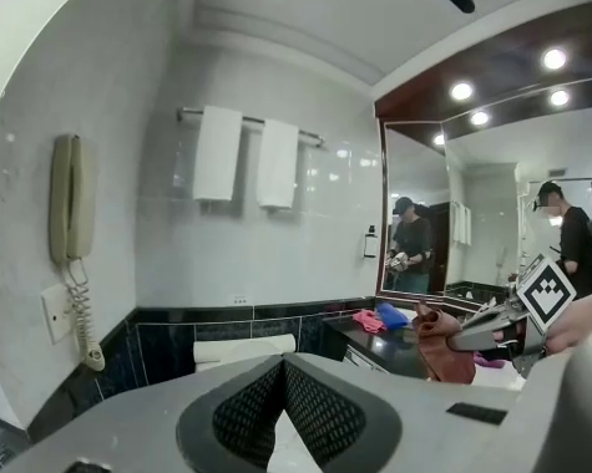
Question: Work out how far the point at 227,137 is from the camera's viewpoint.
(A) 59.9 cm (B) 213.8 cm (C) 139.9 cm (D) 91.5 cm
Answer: (A)

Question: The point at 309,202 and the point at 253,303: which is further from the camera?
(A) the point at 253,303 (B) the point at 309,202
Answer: (B)

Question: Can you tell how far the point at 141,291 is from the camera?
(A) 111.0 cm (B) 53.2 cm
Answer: (B)

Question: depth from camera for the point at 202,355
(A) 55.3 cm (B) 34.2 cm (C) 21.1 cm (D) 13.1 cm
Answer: (A)

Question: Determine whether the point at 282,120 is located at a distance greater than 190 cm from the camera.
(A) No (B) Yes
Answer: (A)

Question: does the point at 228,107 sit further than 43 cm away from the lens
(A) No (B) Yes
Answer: (B)

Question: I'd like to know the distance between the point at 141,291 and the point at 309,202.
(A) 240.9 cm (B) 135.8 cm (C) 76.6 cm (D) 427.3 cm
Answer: (C)

